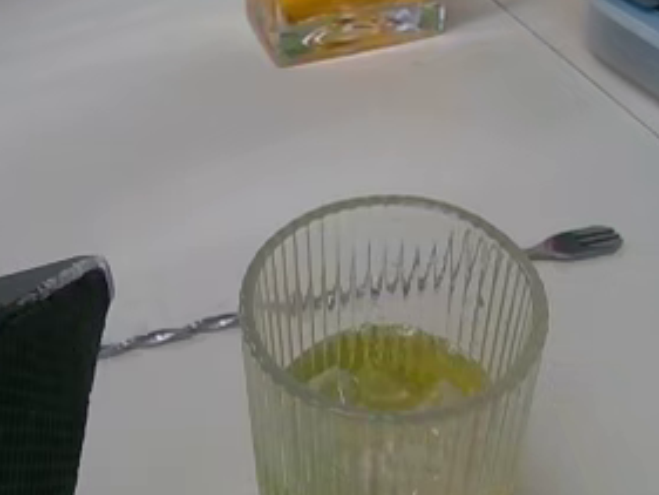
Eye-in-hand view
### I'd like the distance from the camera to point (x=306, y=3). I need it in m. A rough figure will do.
0.42

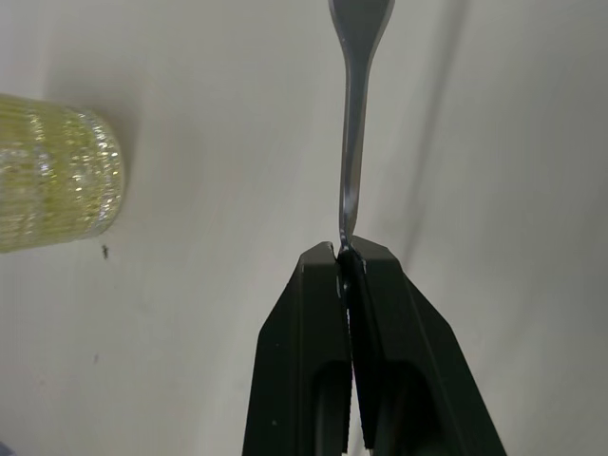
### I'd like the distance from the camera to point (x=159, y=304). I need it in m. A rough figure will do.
0.17

